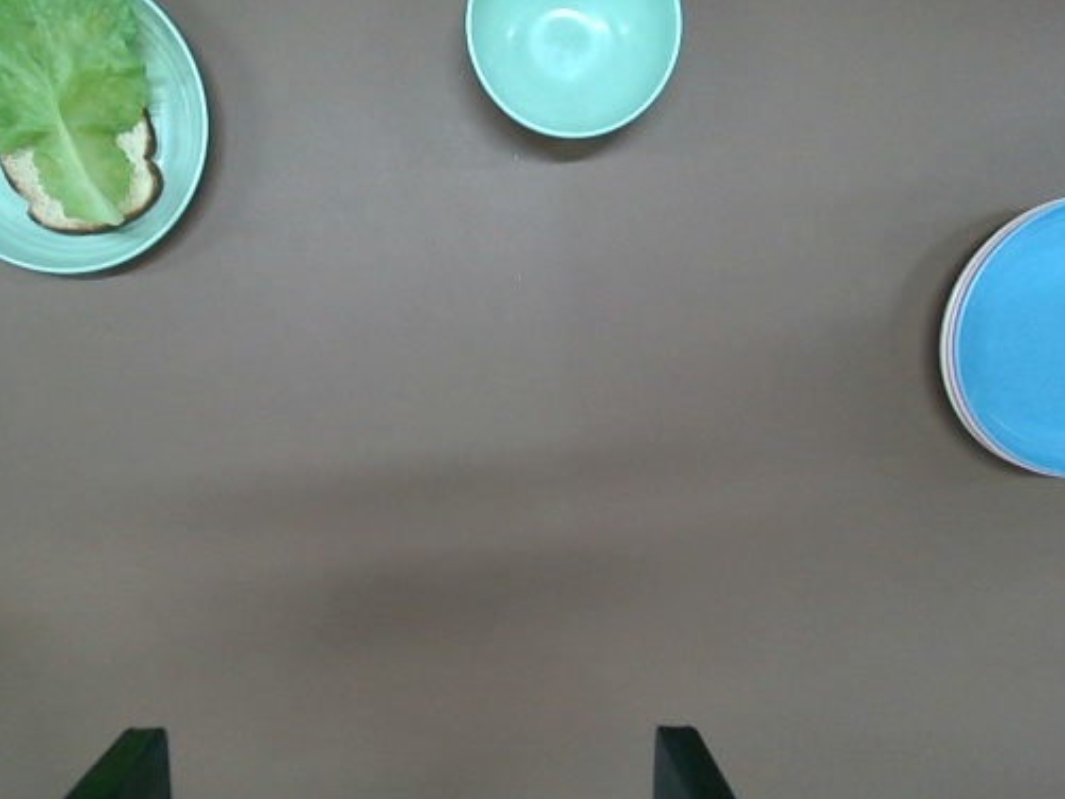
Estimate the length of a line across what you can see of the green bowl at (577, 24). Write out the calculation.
Actual span ≈ 13.8 cm
Edges: (464, 27), (681, 27)
Apparent span = 681 − 464 = 217 px
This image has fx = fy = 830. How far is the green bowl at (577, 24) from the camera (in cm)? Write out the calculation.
Depth = focal length × actual span ÷ apparent span = 830 × 13.8 ÷ 217 = 52.8 cm
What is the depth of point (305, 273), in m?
0.58
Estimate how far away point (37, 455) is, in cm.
59.6
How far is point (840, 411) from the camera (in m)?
0.61
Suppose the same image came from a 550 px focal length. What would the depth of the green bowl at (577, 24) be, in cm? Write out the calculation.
Depth = focal length × actual span ÷ apparent span = 550 × 13.8 ÷ 217 = 35.0 cm
